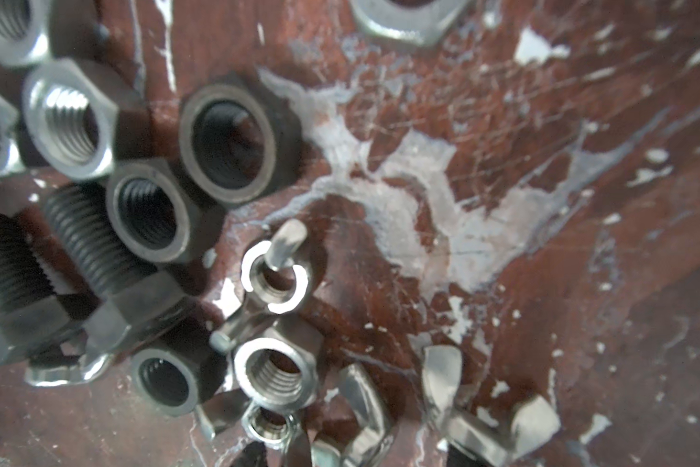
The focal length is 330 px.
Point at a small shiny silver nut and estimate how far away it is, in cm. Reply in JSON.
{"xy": [79, 89], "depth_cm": 7.3}
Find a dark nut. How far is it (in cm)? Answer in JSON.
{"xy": [178, 232], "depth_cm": 7.8}
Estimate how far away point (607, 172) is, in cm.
6.9
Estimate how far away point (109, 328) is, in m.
0.078
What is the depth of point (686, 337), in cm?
7.7
